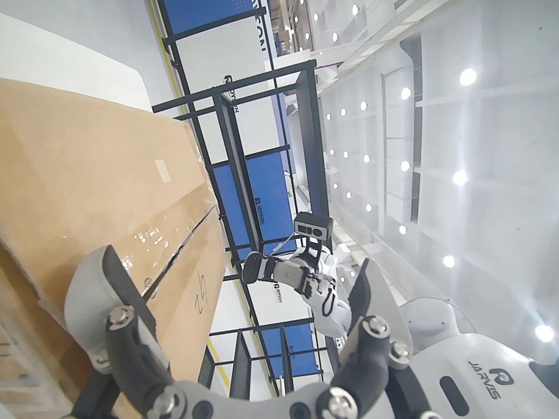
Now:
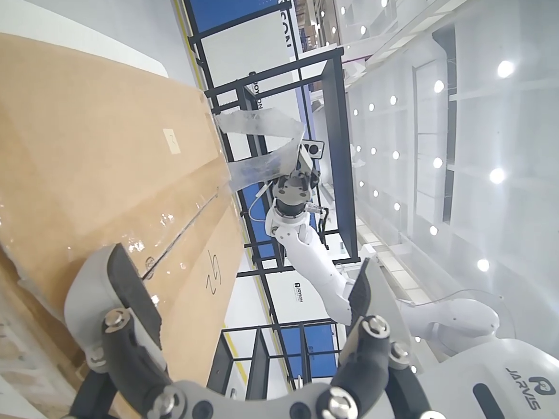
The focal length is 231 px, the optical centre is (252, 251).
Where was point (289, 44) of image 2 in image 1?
[264, 48]
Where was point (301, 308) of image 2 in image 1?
[281, 309]
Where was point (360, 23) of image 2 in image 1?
[332, 30]
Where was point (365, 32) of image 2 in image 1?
[337, 39]
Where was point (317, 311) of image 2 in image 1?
[296, 310]
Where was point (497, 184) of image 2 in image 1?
[461, 185]
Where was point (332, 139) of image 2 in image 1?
[306, 143]
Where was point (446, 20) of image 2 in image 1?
[413, 30]
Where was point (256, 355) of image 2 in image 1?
[238, 358]
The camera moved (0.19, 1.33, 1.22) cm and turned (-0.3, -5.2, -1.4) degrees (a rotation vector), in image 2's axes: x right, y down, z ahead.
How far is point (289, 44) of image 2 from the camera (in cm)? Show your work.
Same point in image 1: (264, 48)
Lens distortion: too large to triangulate
Depth by eye: about 220.2 cm
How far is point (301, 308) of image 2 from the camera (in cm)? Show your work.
Same point in image 1: (281, 309)
Lens distortion: small
With the camera's turn undone = (281, 309) rotated by (0.3, 5.2, 1.4) degrees = (301, 310)
Parallax in y = 310 - 308 = 2 px, too small to triangulate
Depth by eye: about 381.0 cm
